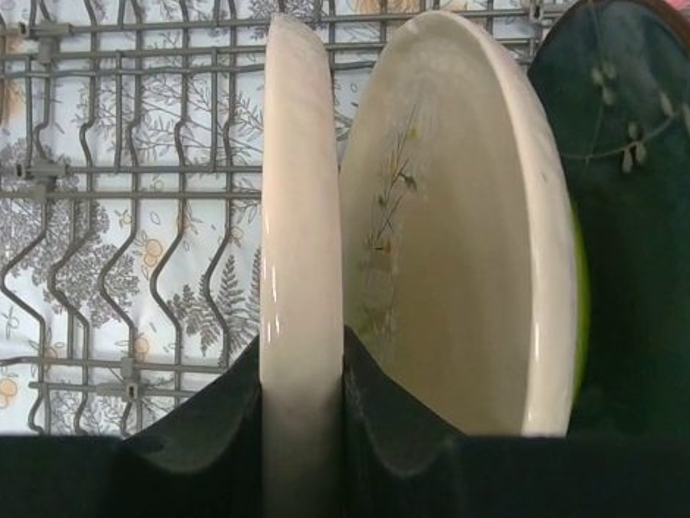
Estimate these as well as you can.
| pixel x=250, y=19 vs pixel x=464, y=121 farther | Pixel x=250, y=19 |
| viewer distance to pixel x=504, y=420 | 5.5 inches |
| pixel x=84, y=407 camera depth | 13.3 inches |
